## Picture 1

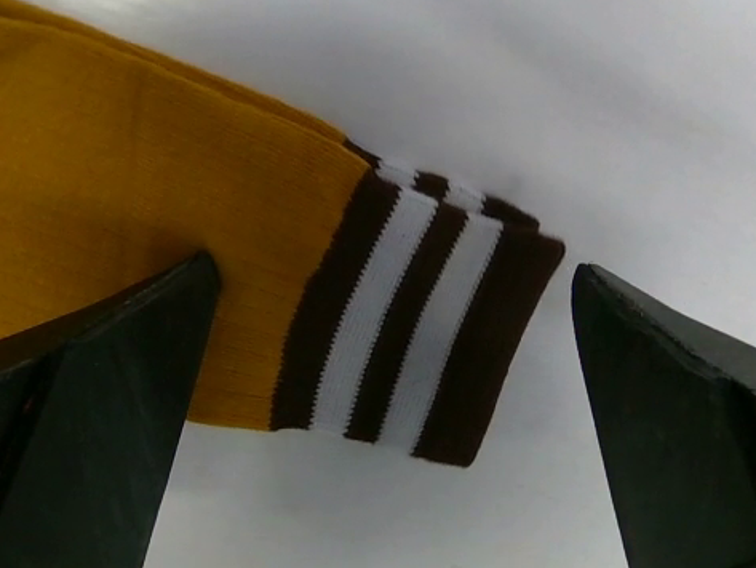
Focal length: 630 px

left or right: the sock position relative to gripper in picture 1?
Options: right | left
left
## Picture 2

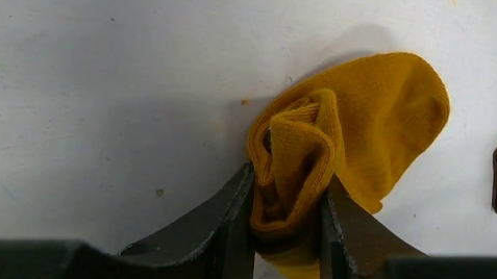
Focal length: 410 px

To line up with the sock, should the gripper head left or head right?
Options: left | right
right
